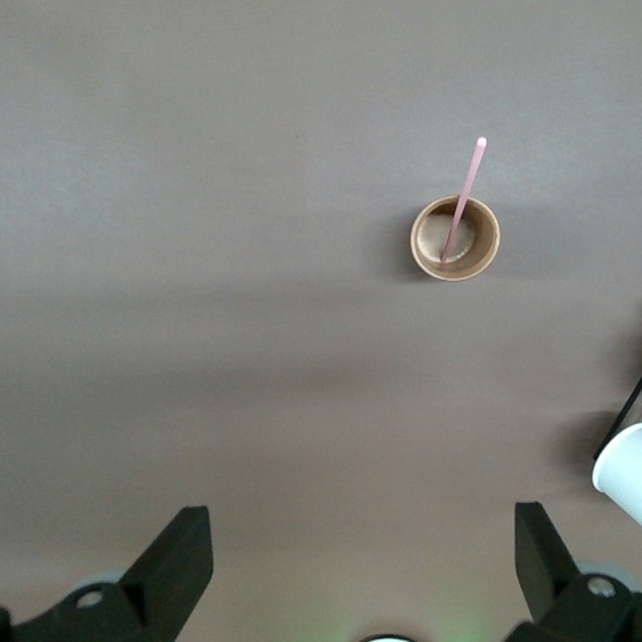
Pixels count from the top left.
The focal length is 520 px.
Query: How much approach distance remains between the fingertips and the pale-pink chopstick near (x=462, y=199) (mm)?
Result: Around 332 mm.
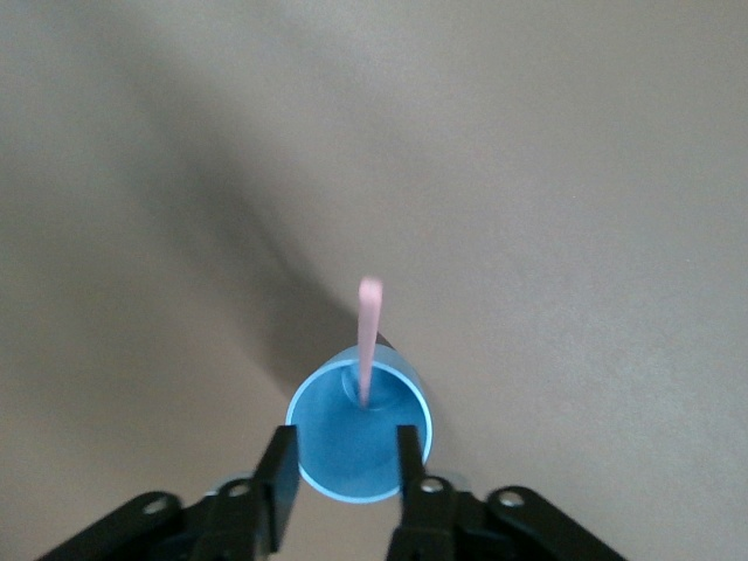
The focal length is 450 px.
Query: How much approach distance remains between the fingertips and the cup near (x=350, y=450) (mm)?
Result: Around 118 mm.
